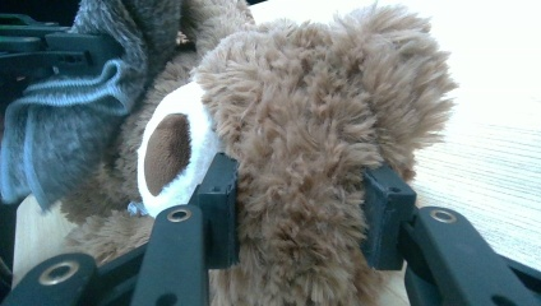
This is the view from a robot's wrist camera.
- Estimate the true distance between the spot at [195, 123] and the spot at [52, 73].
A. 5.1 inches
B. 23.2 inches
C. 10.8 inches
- A
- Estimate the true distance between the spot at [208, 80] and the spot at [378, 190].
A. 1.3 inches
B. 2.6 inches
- B
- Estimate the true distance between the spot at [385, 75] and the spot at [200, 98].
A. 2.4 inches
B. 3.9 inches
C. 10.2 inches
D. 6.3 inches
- A
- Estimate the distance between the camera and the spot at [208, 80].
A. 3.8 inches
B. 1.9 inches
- A
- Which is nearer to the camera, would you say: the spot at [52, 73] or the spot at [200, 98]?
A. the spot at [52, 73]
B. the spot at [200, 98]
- B
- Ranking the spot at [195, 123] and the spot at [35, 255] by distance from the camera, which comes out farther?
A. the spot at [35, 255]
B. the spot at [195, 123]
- A
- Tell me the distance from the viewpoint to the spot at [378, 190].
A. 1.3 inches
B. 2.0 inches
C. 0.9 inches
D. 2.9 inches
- D
